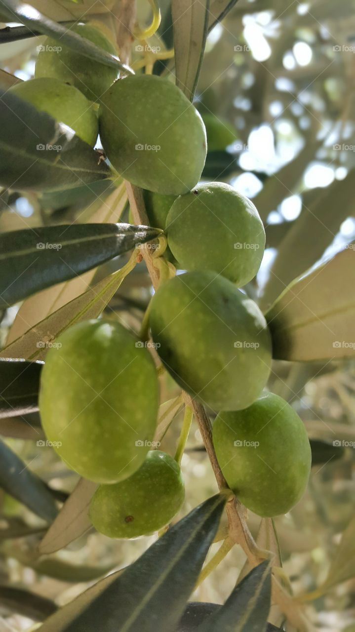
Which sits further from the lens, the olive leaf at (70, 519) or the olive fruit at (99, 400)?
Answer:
The olive leaf.
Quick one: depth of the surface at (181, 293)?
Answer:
5.0 in.
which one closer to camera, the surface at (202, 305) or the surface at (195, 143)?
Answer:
The surface at (202, 305).
